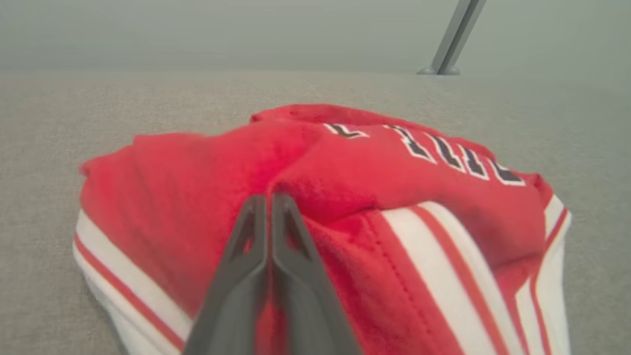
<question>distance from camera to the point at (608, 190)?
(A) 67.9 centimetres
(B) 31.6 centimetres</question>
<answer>(B)</answer>
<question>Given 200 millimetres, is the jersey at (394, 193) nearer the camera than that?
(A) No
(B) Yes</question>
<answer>(B)</answer>
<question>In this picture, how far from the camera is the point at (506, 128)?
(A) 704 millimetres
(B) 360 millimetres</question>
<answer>(B)</answer>
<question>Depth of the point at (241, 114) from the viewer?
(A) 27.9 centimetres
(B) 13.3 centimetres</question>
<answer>(A)</answer>
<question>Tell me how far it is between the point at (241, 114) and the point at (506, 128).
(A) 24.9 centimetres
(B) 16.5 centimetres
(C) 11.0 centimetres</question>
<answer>(A)</answer>
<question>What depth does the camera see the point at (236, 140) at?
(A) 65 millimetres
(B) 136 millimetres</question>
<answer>(B)</answer>
